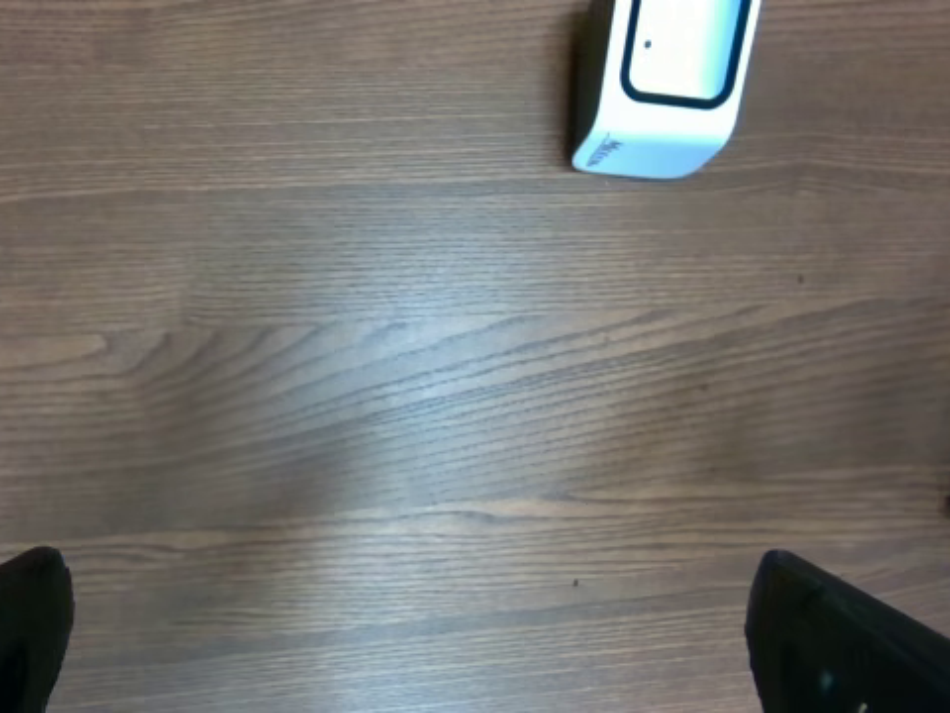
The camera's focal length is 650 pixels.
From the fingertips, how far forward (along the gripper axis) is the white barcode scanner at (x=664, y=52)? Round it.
Approx. 14in.

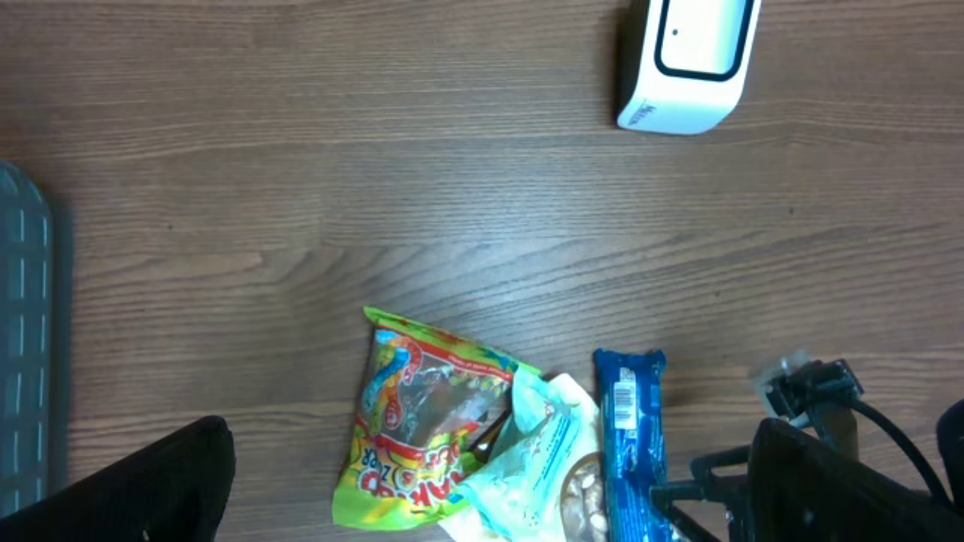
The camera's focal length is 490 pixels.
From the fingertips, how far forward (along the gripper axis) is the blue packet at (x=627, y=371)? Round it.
Approx. 10in.

